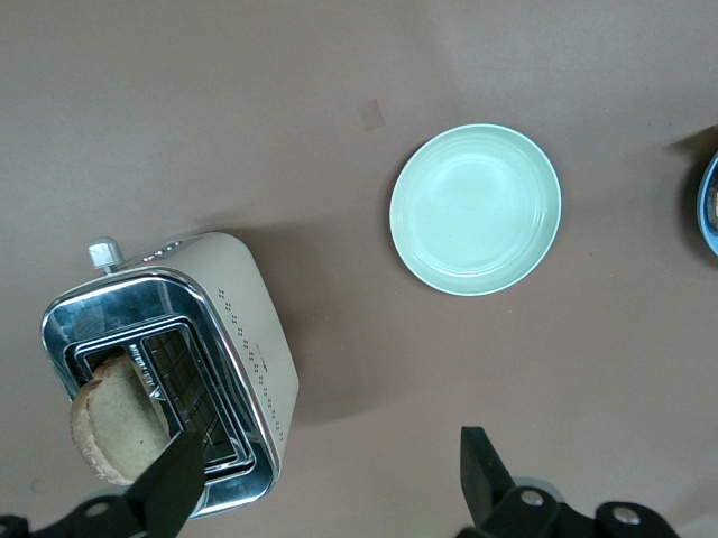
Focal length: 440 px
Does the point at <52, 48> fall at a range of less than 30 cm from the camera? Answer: No.
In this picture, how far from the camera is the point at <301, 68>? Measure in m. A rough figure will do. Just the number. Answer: 0.47
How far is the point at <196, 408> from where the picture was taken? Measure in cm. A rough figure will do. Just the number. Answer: 41
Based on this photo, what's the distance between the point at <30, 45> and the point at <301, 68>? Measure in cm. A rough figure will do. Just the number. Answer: 29
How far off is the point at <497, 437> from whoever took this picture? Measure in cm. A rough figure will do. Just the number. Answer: 62
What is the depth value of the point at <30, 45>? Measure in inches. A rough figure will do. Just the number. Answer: 18
